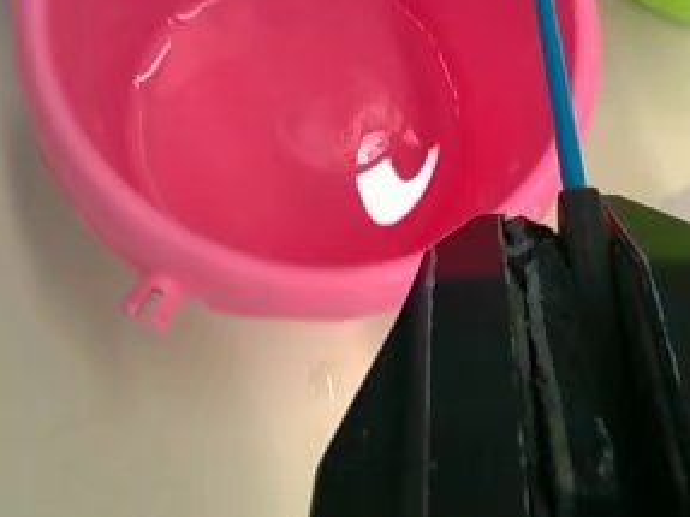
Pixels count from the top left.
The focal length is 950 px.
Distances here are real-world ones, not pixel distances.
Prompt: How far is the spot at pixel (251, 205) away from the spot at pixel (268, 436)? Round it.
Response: 6 cm

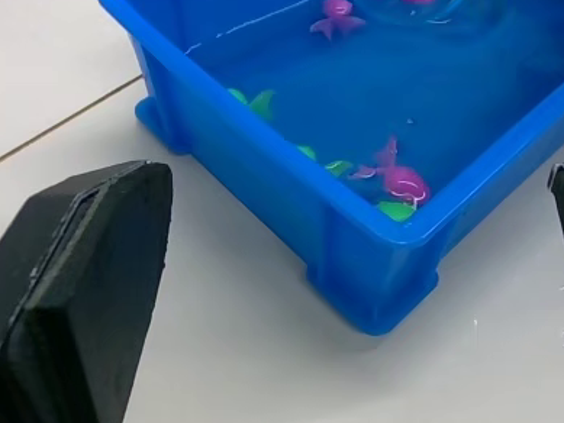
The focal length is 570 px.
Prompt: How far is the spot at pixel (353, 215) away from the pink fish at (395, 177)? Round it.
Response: 10 cm

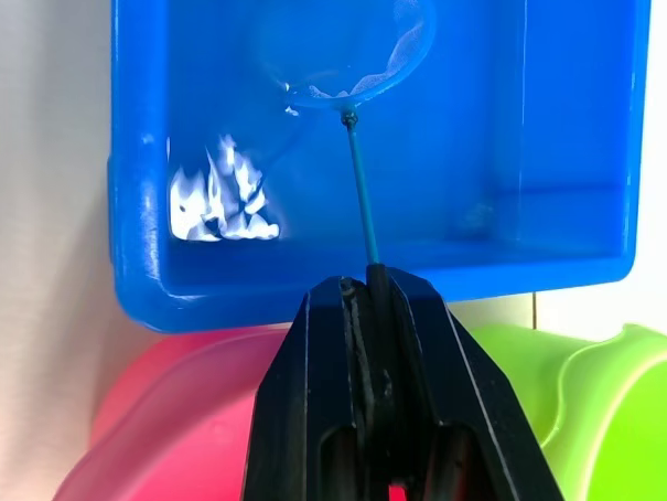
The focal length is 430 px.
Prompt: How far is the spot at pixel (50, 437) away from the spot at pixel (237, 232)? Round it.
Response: 10 cm

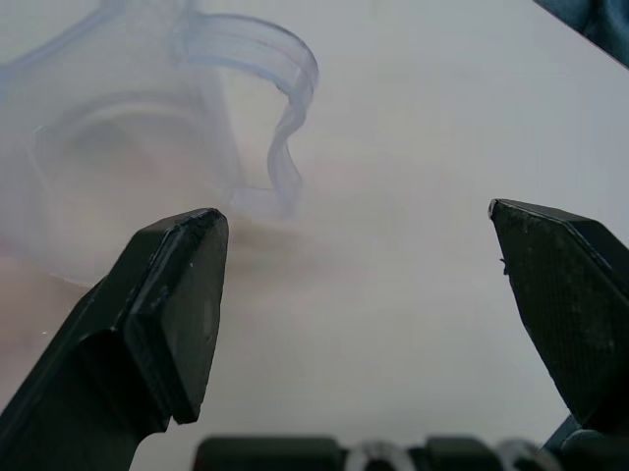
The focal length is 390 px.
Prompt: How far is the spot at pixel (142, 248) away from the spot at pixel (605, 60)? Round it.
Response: 33 cm

